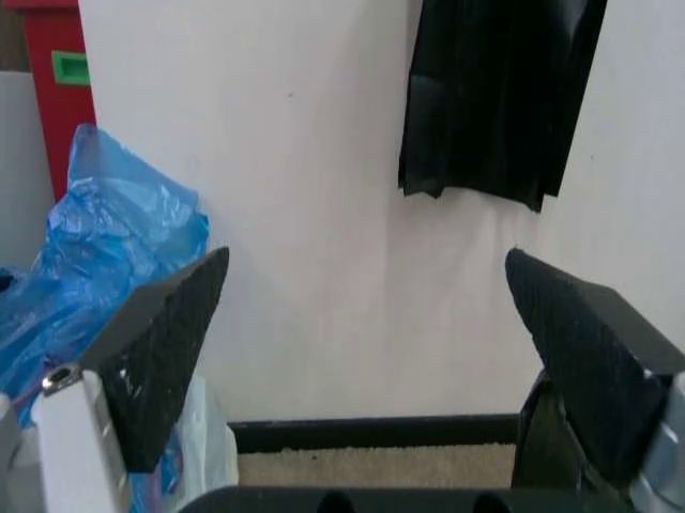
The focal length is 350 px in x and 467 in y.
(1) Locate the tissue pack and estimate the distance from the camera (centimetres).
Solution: There isn't a tissue pack in this view.
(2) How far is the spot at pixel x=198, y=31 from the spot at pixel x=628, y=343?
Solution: 54.3 centimetres
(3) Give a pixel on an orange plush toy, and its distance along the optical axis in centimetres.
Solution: The camera can't see the orange plush toy from here.
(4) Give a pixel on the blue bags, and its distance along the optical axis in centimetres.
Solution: x=103, y=258, 40.1 centimetres
